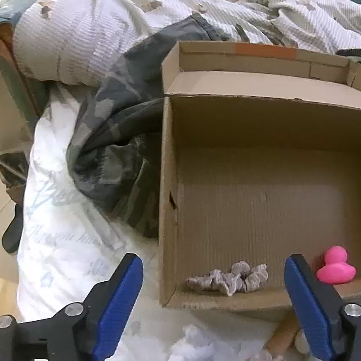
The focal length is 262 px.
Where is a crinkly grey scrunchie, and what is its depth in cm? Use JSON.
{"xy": [229, 278], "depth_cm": 23.9}
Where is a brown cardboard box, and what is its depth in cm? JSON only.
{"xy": [295, 171], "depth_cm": 32.8}
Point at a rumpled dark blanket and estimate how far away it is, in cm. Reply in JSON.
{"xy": [115, 154], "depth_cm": 30.3}
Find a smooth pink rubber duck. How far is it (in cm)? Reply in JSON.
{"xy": [335, 268], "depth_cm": 25.2}
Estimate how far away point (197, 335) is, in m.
0.211
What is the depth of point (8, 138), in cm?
70.7
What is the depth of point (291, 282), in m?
0.104
